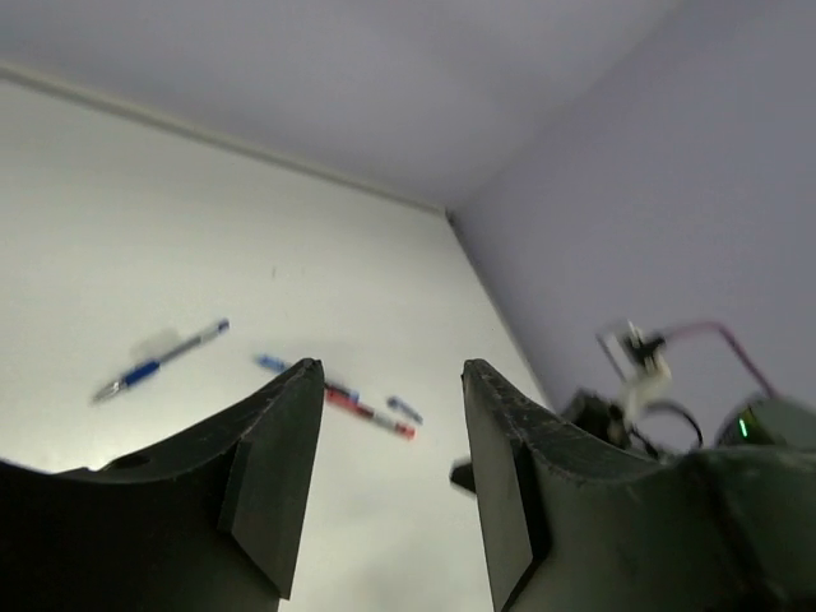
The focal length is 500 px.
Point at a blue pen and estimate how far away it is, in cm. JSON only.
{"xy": [145, 369], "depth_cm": 38.3}
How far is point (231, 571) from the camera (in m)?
0.077
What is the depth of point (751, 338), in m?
0.687
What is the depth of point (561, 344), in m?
0.868
